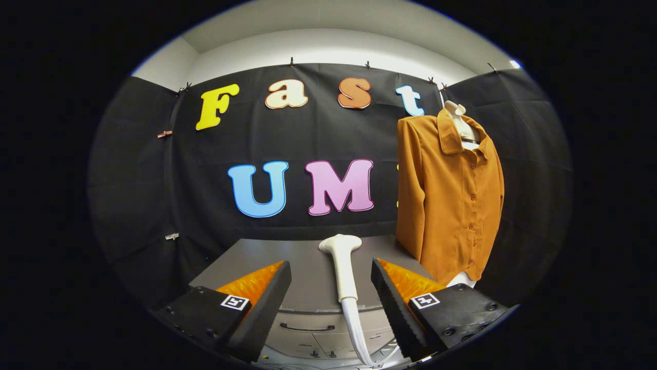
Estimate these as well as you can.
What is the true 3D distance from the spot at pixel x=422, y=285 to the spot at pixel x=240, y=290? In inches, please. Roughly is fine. Approximately 5 in.
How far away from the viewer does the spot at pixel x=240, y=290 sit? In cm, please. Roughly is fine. It's roughly 8 cm from the lens.
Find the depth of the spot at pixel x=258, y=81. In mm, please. 724 mm or so.
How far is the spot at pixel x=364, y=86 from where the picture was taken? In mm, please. Estimated at 828 mm.
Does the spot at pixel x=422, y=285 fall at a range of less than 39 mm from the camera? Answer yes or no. No
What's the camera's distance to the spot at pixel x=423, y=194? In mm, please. The depth is 359 mm.
